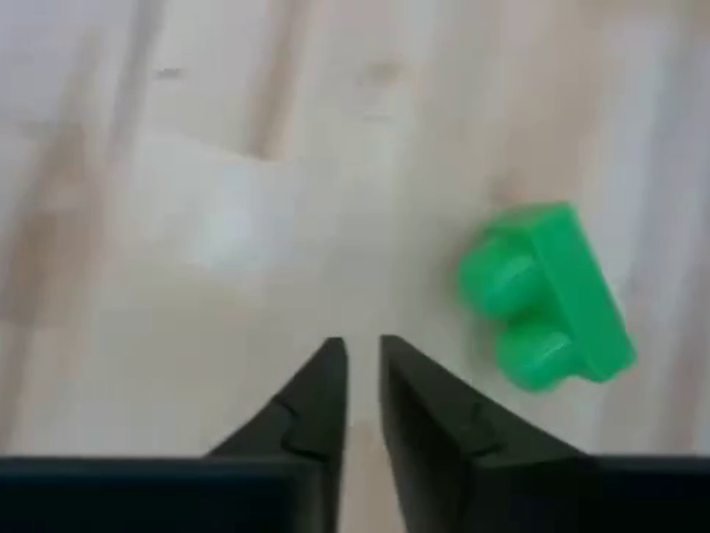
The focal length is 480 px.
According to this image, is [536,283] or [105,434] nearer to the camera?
[105,434]

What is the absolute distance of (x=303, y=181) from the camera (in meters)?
0.159

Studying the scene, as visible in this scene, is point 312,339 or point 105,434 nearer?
point 105,434

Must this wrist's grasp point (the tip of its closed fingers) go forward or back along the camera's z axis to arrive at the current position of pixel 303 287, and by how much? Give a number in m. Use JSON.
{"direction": "forward", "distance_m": 0.051}

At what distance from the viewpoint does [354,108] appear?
16.5 centimetres

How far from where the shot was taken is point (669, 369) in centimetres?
25.1

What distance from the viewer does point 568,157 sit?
0.211 meters

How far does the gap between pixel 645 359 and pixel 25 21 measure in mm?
282

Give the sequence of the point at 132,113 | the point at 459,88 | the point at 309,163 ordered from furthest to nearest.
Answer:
1. the point at 459,88
2. the point at 309,163
3. the point at 132,113

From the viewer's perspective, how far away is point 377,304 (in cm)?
17.4

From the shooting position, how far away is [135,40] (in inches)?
5.25

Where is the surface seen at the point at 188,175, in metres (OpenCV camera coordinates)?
(-0.051, -0.028, 0.142)

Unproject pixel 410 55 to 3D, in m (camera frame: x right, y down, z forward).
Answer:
(0.020, -0.076, 0.174)

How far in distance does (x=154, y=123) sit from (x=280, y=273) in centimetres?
5.9

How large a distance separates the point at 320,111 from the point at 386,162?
3.0 centimetres

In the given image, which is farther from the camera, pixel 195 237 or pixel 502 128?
pixel 502 128

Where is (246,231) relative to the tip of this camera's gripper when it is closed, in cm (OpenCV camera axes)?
(-3.7, -3.1, 4.1)

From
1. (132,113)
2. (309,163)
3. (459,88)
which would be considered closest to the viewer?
(132,113)

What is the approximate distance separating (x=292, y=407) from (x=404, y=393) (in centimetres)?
2.2

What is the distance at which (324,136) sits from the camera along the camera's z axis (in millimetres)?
161

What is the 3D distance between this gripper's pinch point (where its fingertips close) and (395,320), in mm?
69

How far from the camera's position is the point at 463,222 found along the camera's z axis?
0.189 metres

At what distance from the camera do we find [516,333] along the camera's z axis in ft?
0.579

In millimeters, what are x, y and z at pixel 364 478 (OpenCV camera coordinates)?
(3, 78, 176)

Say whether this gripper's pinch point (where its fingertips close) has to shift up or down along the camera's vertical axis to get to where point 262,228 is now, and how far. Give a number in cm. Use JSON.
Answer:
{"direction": "up", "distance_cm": 3.2}
